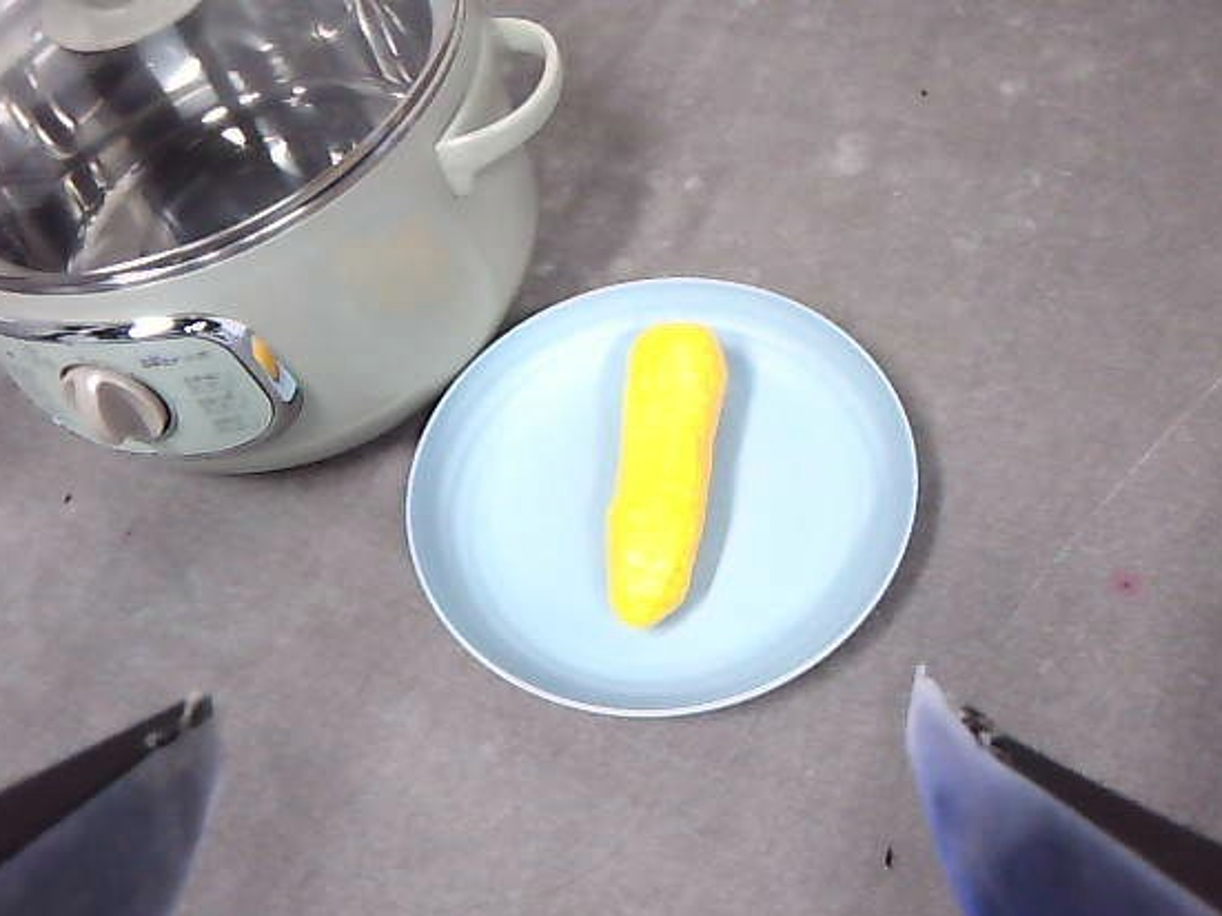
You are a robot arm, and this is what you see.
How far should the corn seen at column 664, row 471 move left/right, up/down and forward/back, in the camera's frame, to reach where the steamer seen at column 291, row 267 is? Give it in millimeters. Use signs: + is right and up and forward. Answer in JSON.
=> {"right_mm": -132, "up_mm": 69, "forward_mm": -27}
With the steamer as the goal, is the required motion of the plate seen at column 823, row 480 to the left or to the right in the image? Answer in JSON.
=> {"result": "left"}
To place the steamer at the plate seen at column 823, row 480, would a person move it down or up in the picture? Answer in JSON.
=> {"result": "down"}
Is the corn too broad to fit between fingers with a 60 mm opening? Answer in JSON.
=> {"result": false}
